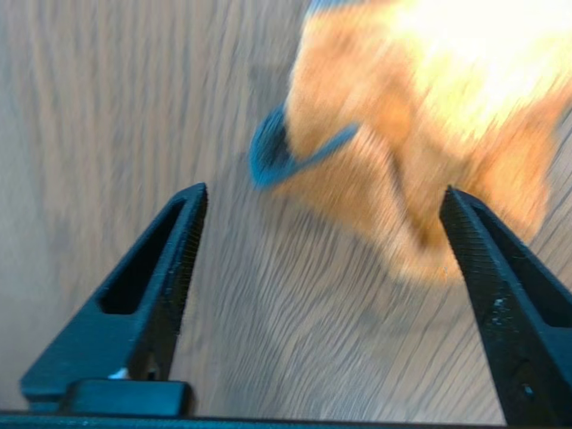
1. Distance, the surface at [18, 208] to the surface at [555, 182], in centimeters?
around 29.3 centimeters
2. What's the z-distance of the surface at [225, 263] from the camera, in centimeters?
around 22.5 centimeters
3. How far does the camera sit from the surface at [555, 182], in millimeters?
around 163 millimeters
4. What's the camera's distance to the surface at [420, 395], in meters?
around 0.245 meters
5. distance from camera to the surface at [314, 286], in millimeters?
around 219 millimeters
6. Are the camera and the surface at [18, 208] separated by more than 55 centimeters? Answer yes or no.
no
